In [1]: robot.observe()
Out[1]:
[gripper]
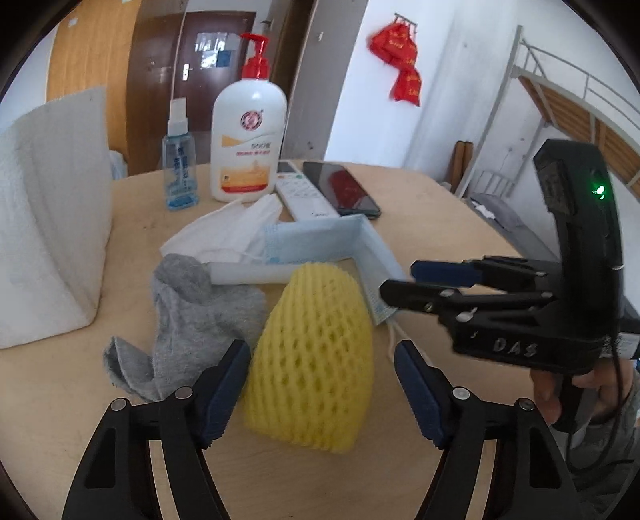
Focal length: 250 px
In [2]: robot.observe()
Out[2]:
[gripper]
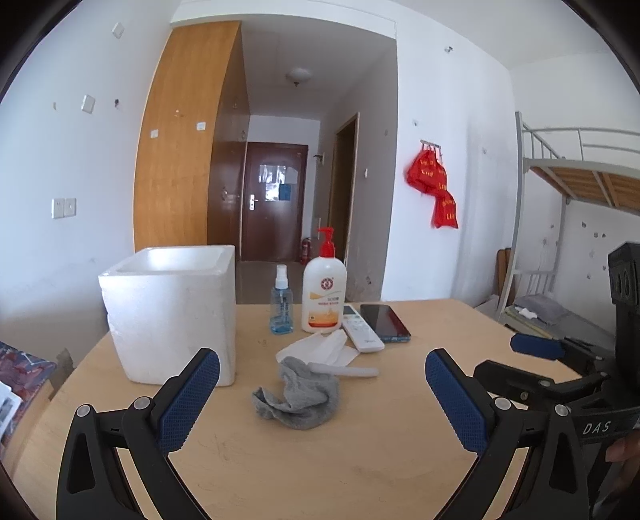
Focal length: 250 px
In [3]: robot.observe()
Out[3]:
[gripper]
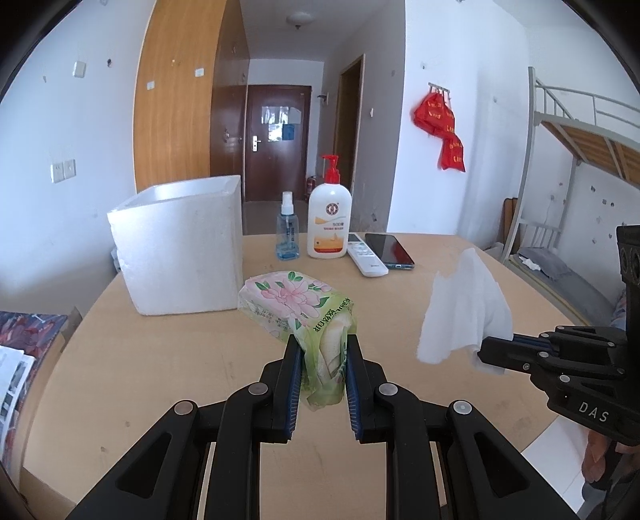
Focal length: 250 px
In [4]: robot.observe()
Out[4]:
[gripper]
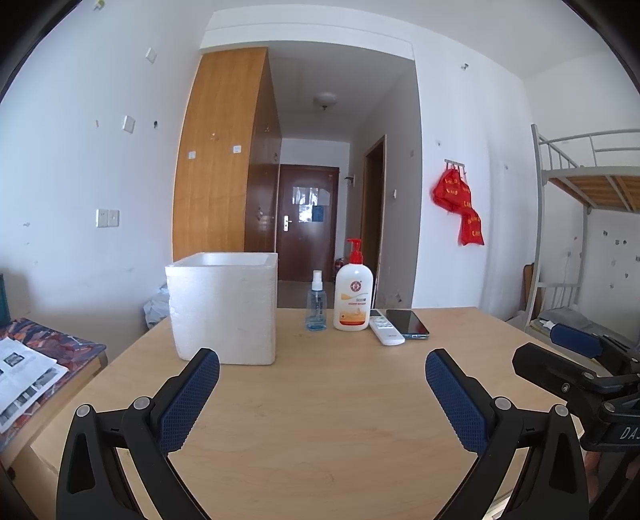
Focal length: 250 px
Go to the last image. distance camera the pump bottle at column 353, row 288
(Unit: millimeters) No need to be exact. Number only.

512

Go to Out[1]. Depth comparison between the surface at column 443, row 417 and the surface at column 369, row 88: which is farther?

surface at column 369, row 88

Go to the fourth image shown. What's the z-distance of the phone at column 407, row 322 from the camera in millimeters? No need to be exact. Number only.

555

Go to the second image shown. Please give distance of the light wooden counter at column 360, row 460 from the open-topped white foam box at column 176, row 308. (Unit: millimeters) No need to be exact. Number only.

263

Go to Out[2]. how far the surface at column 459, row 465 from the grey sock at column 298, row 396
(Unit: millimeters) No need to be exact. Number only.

205

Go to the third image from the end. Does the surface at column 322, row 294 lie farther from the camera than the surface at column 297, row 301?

No

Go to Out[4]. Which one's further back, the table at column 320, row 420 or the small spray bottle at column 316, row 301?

small spray bottle

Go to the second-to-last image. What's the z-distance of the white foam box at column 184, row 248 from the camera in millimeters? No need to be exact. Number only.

265

